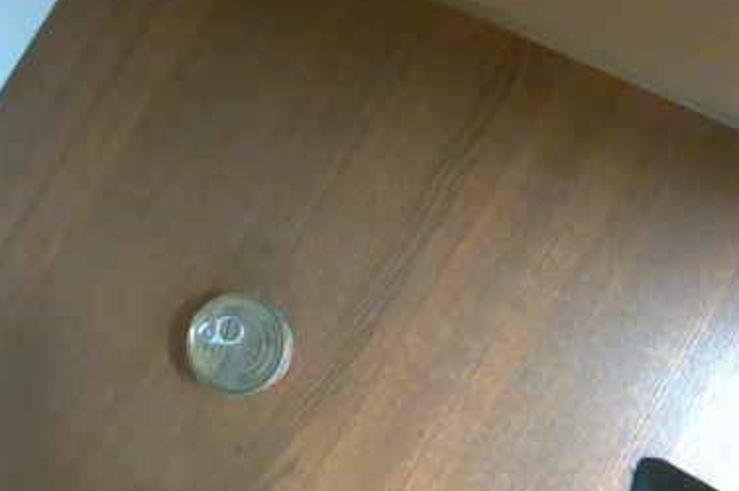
I'm curious how wide the can @ (238,328) is. Report lengths in cm. A rough figure will do.
=> 8 cm
If I'm looking through this camera, how far away is the can @ (238,328)? Report lengths in cm. A rough figure will do.
=> 48 cm
